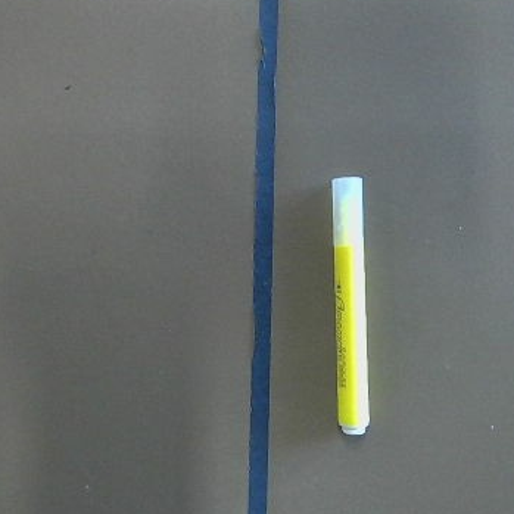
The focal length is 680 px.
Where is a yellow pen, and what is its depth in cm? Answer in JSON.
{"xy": [345, 187], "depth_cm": 35.1}
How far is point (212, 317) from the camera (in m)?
0.368
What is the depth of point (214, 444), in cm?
36.7
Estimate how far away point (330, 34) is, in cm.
36.3
